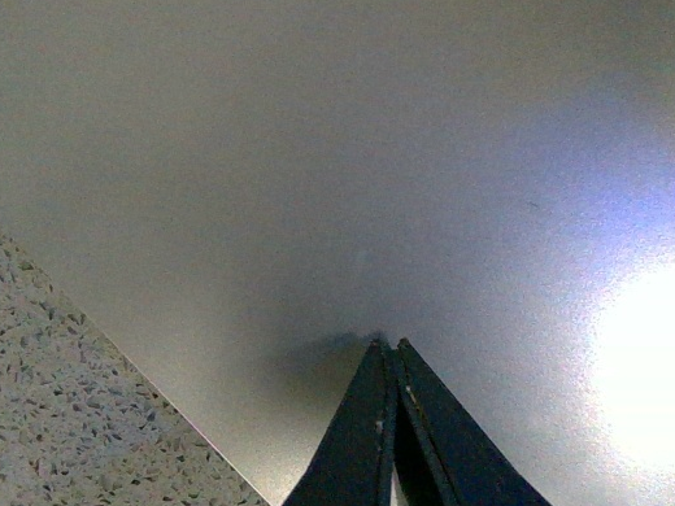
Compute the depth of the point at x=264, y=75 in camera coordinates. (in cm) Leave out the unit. 11.6
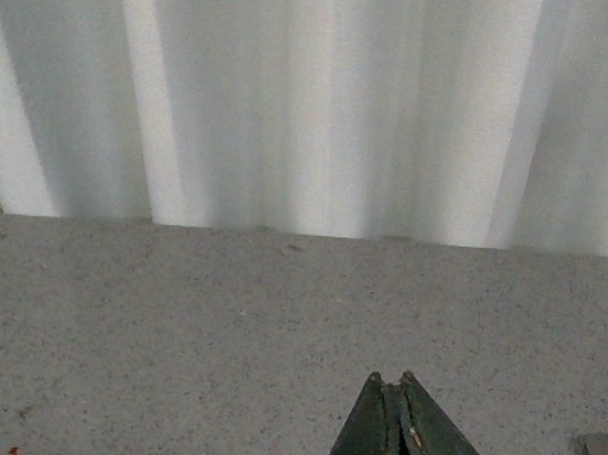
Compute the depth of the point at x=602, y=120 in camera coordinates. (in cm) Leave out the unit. 54.0
